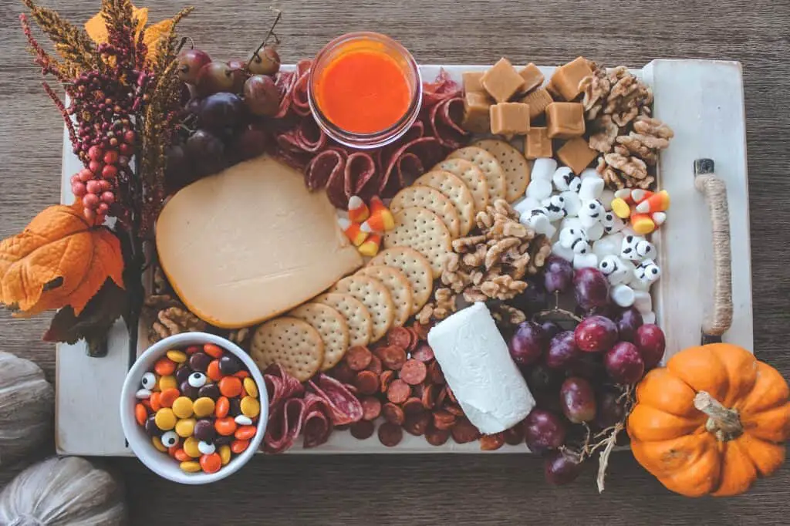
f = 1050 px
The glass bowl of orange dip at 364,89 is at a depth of seven hundred forty-nine millimetres.
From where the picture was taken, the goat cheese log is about seven hundred twenty-four millimetres away.
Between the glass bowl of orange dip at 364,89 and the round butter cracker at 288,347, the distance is one hundred ninety-two millimetres.
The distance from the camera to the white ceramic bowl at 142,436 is seven hundred seven millimetres.
